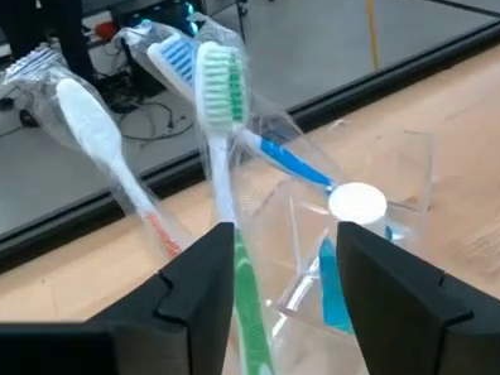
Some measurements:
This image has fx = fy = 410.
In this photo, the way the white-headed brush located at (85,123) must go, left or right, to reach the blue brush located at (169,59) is right.
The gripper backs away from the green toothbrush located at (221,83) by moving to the right.
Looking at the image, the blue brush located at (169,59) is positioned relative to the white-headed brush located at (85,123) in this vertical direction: up.
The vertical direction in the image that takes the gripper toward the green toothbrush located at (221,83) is up.
